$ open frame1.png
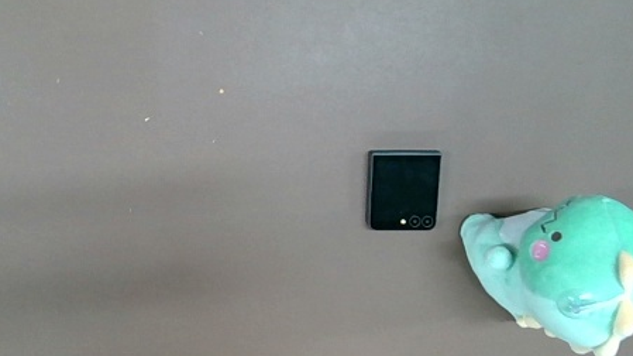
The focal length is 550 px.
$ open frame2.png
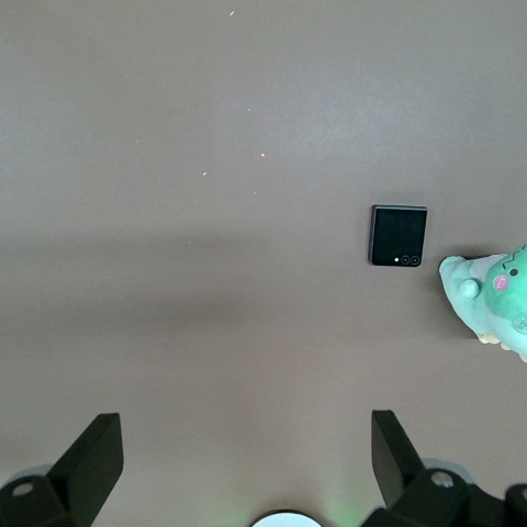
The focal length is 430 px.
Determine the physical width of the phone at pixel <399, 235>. 7.6cm
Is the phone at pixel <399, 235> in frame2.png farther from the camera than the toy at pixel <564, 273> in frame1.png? yes
